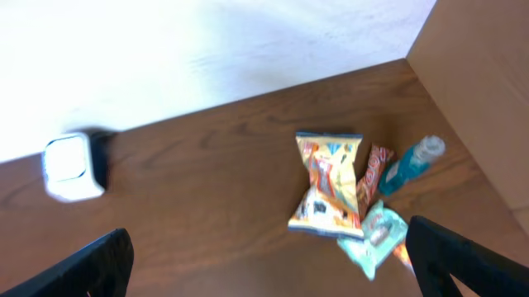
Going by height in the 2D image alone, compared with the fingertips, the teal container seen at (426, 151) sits higher.
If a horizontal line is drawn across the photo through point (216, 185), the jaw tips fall below it.
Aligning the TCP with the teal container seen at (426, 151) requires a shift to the right.
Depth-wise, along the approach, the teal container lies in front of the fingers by 298 millimeters.
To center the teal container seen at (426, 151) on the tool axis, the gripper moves 250 millimeters to the right and 103 millimeters down.
